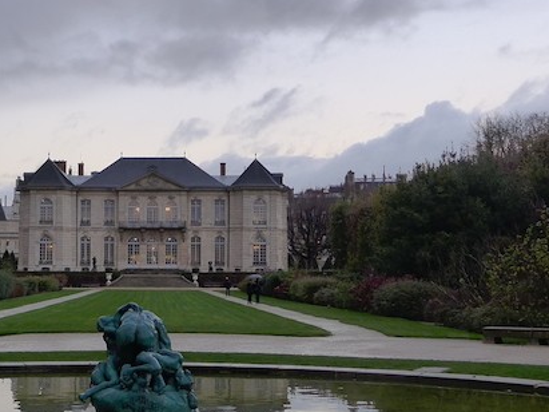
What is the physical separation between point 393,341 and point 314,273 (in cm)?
2749

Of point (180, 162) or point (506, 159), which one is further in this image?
point (180, 162)

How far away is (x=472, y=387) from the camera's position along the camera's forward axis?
33.3 feet

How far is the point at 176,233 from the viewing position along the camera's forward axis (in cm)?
7300

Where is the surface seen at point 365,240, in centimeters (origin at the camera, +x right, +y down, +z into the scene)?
(354, 138, 3587)

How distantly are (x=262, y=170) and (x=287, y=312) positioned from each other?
48.1m

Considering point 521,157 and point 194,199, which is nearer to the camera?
point 521,157

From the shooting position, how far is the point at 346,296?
95.7ft

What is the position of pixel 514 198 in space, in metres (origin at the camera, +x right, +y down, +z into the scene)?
(6.90, -0.19, 26.90)

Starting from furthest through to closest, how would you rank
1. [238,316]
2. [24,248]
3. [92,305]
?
1. [24,248]
2. [92,305]
3. [238,316]

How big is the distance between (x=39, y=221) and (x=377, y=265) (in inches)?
1863

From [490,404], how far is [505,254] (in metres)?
13.3

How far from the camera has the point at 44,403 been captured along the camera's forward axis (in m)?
8.45

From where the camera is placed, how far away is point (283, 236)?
7331 centimetres

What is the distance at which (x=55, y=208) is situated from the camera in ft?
234

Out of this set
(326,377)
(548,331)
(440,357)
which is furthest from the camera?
(548,331)

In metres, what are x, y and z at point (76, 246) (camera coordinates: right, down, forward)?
(-16.51, 3.41, 71.85)

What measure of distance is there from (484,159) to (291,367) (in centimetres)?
1847

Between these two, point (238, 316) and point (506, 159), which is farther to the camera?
point (506, 159)

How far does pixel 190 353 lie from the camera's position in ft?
41.7

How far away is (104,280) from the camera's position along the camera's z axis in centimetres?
5843

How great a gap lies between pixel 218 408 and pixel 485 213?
19.4m

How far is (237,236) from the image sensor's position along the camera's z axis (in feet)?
239
